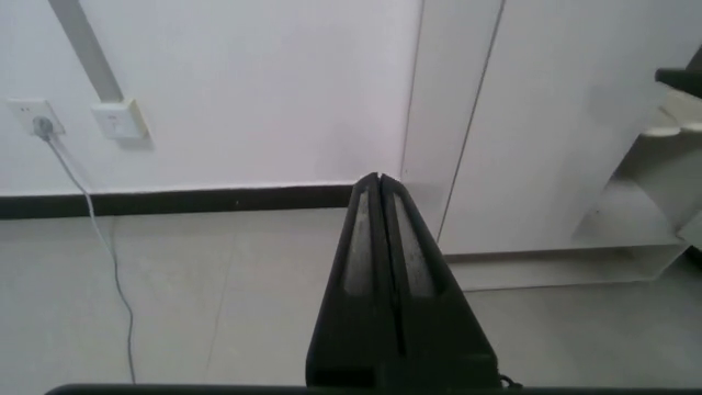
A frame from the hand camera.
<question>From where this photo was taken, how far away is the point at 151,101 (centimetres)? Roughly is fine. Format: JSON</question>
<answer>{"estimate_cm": 55}</answer>
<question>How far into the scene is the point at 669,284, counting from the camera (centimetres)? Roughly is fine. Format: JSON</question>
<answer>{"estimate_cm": 63}</answer>
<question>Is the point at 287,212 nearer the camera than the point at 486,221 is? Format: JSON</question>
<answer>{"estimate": false}</answer>
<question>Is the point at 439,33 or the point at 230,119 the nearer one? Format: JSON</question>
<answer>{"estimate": "point at 439,33"}</answer>
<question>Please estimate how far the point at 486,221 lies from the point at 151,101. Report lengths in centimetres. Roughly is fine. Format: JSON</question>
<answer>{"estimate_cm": 52}</answer>
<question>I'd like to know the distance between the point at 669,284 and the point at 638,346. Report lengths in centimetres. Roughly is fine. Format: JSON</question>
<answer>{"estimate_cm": 16}</answer>
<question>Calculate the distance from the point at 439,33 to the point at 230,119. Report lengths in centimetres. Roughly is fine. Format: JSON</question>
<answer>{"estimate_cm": 34}</answer>
